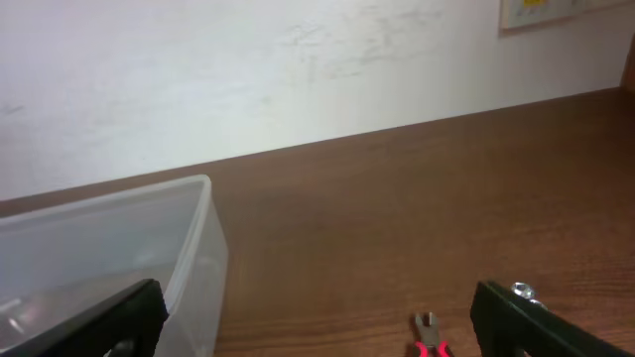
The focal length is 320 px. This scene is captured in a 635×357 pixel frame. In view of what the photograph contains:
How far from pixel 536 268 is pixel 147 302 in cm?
31.8

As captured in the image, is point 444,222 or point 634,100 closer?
point 444,222

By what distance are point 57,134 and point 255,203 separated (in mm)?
445

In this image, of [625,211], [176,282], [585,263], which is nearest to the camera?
[176,282]

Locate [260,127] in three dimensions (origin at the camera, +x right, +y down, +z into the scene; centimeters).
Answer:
(-10.1, -9.3, 60.1)

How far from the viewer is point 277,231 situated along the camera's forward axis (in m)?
0.399

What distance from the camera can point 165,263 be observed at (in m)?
0.385

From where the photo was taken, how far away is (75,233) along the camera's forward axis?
0.358m

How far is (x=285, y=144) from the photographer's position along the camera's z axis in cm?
61.9

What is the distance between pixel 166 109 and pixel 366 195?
40.2 centimetres

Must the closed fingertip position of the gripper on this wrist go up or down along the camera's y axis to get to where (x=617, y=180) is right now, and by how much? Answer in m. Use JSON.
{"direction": "up", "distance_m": 0.031}

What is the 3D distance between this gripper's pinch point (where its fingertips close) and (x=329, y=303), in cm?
21.5

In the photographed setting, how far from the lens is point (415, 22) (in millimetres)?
511

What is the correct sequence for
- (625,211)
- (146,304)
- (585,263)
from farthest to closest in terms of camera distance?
(625,211), (585,263), (146,304)

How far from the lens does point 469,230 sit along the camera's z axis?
0.341m

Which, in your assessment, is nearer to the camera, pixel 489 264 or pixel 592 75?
pixel 489 264

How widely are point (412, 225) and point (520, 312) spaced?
0.298m

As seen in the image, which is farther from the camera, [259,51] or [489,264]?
[259,51]

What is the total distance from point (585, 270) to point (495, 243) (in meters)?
0.071

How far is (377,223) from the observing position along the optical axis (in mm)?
377

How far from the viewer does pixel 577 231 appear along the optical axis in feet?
1.024

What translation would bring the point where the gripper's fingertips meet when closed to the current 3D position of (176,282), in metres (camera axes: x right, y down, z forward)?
(-0.095, 0.037, 0.126)

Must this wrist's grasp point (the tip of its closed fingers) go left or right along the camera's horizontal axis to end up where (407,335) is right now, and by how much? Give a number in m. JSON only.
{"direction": "right", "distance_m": 0.074}

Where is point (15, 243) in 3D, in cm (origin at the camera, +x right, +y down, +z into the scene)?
(-33.2, 7.3, 35.4)

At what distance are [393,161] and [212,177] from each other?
1.018ft

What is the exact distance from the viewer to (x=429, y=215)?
37.3cm

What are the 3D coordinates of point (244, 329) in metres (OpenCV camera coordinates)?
(-0.062, 0.136, 0.286)
